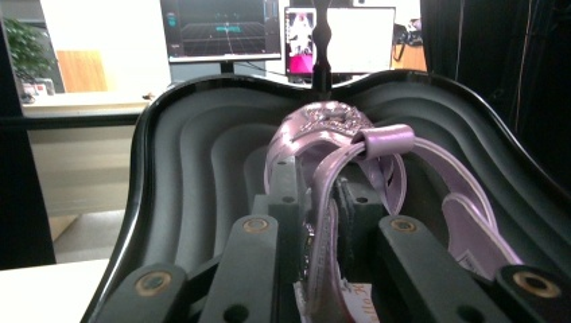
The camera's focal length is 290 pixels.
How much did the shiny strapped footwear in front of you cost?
I can't tell from a photo.
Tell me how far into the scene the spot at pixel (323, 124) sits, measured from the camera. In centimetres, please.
roughly 16.7 cm
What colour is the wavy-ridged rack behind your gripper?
Black
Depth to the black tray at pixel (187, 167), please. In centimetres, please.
roughly 19.3 cm
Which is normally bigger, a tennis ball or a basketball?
A basketball is normally bigger than a tennis ball.
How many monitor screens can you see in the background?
There are two screens in the background.
